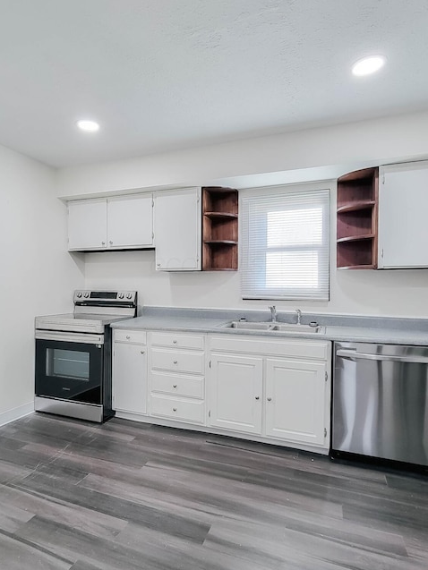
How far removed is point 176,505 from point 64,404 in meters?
1.74

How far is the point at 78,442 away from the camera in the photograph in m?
2.78

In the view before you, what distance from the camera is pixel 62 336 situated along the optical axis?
325 cm

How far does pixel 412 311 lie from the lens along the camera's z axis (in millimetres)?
2877

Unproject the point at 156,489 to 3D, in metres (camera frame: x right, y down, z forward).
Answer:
(-0.37, 1.29, 2.19)

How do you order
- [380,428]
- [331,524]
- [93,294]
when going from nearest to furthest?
[331,524] → [380,428] → [93,294]

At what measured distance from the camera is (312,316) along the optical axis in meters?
3.15

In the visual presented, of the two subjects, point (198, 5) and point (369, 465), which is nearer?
point (198, 5)

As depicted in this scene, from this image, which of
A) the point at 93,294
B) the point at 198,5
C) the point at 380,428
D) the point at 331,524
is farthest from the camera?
the point at 93,294

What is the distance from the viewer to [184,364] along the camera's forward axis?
2.96 m

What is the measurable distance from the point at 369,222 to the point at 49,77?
2.70 metres

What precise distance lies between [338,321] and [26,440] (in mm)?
2835

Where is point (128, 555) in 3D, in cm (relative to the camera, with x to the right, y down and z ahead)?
(-41, 129, 168)

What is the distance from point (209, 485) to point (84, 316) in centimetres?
219

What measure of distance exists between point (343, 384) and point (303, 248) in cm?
127

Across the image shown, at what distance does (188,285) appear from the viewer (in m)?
3.59

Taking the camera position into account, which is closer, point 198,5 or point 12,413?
point 198,5

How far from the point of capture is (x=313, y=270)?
317 centimetres

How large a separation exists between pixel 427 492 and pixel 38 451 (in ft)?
8.96

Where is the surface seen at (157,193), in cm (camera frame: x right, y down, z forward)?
(-58, -94, 333)

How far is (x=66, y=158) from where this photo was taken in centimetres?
332

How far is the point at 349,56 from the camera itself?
5.87 feet

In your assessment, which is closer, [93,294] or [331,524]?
[331,524]
